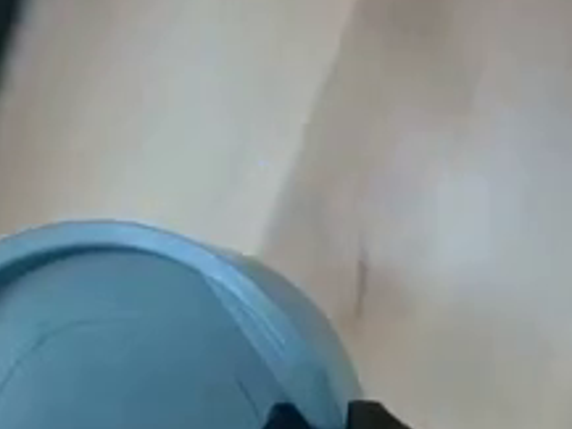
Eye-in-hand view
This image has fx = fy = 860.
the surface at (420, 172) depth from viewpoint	22.6 centimeters
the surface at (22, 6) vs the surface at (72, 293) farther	The surface at (22, 6)
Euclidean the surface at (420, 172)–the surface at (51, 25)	11.9 centimeters
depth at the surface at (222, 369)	10.8 centimeters
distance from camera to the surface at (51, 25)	25.8 centimeters
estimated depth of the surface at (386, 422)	9.9 centimeters
